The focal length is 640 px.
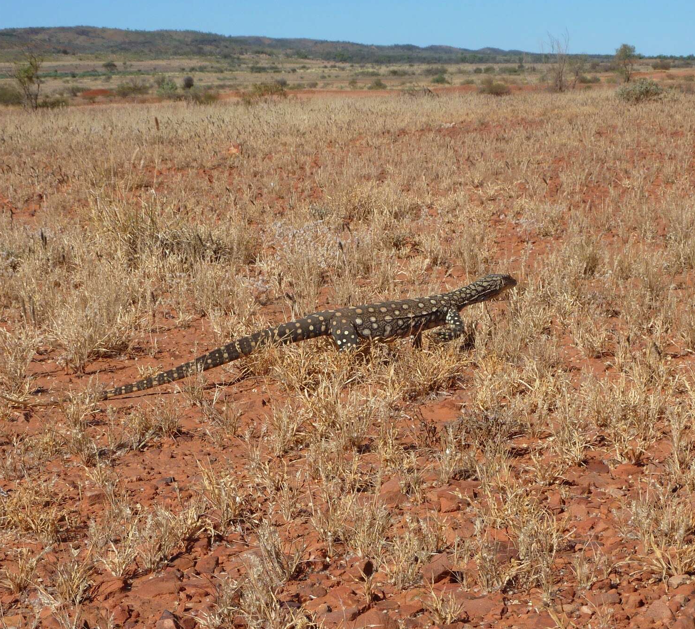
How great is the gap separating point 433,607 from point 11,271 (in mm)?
7127

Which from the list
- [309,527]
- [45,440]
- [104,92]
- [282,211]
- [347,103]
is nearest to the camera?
[309,527]

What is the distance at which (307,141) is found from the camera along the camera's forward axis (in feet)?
52.2

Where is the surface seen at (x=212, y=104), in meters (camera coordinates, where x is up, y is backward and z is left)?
(9.08, -27.78, 5.81)

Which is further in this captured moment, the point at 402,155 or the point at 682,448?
the point at 402,155

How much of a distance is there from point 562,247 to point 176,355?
17.2 feet

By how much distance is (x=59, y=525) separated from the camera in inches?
140

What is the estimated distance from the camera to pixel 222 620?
280cm

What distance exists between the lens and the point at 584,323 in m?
6.23

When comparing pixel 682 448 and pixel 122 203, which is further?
pixel 122 203

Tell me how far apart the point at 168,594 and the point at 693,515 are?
2.56m

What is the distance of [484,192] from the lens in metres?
11.5

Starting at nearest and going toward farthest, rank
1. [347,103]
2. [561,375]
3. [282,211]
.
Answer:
[561,375], [282,211], [347,103]

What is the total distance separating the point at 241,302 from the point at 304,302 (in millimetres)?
680

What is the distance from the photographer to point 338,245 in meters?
8.61

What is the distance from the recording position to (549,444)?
422 centimetres

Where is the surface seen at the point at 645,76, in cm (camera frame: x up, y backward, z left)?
(1782, -4807, -2227)

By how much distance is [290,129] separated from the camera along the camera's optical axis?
1731cm

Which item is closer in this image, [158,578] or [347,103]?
[158,578]

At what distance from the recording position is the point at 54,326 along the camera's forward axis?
20.4 feet

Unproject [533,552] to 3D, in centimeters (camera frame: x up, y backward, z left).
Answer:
(-112, -303, -88)

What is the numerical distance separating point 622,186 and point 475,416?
8586mm

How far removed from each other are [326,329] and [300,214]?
5067 mm
